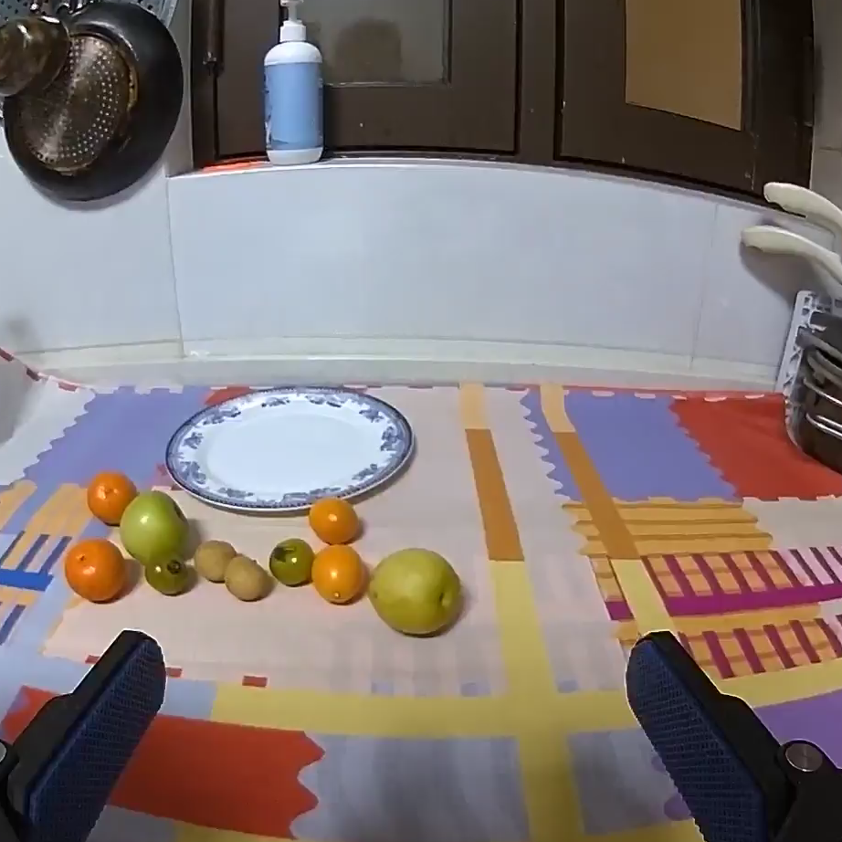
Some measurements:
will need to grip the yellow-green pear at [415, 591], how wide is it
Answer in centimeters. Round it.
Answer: The yellow-green pear at [415, 591]: about 5 cm.
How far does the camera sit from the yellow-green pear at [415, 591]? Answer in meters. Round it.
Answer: Approximately 0.29 m.
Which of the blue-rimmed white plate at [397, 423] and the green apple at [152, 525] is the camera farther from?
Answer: The blue-rimmed white plate is further away.
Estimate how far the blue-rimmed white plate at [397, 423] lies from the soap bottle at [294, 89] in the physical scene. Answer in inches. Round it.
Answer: About 14 in.
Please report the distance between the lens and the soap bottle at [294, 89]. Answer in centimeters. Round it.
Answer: The camera is 45 cm from the soap bottle at [294, 89].
